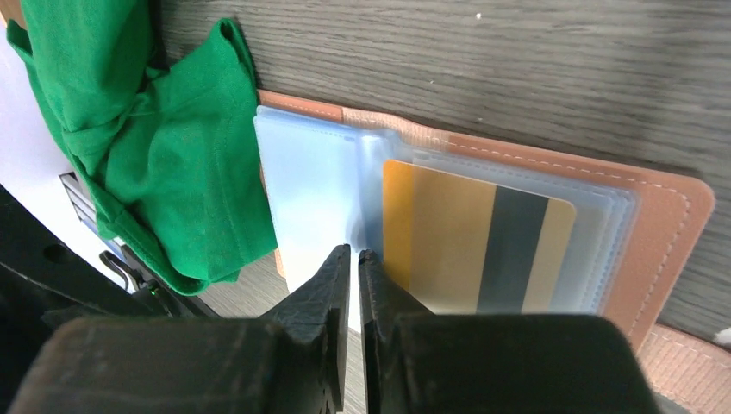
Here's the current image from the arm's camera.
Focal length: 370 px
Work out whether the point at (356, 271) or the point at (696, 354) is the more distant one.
Farther: the point at (356, 271)
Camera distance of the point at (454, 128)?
About 4.3 inches.
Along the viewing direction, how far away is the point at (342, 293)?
It's 4.4 inches away.
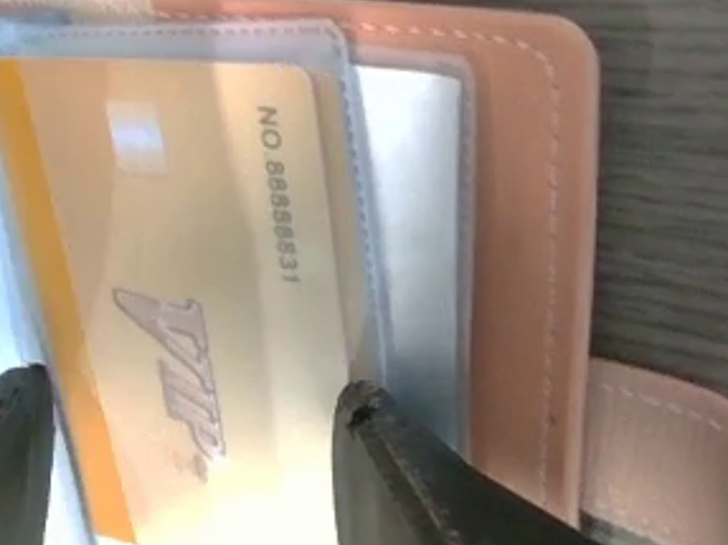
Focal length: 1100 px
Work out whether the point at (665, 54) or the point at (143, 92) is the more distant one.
Farther: the point at (143, 92)
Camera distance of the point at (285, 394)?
About 6.1 inches.
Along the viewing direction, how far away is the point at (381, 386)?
It's 5.6 inches away.
